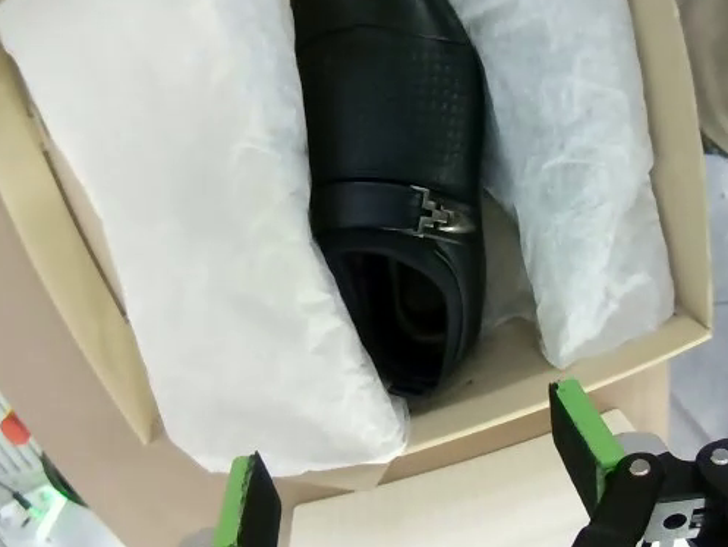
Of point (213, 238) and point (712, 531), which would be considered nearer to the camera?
point (712, 531)

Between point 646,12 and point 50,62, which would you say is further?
point 50,62

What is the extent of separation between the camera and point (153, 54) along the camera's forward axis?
0.763 feet

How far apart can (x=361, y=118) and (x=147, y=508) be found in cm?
46.9

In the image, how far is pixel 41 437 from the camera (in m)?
0.458

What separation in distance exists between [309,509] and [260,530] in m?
0.363

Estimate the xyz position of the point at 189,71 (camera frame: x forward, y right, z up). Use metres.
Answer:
(0.228, -0.082, 0.094)

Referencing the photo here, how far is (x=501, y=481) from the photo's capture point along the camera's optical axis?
0.420 m

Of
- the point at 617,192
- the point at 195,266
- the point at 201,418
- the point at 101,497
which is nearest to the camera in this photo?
the point at 617,192

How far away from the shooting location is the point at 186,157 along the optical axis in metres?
0.258

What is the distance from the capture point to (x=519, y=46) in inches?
9.18

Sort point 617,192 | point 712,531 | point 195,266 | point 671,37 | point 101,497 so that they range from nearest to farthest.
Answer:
point 712,531 → point 671,37 → point 617,192 → point 195,266 → point 101,497

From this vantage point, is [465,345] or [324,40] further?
[465,345]

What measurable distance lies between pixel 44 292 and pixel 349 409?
279mm

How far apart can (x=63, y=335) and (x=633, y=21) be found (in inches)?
18.69

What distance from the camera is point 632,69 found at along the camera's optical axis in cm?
24.2

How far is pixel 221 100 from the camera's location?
22.8cm

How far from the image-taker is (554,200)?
0.866 ft

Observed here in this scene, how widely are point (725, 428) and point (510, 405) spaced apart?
1918mm

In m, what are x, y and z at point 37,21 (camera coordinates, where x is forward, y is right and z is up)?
(0.253, -0.198, 0.151)

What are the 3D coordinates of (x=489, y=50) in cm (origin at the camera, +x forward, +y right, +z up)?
(24.3, 6.3, 11.0)

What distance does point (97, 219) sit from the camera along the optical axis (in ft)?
1.155

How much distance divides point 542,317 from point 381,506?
0.764 ft
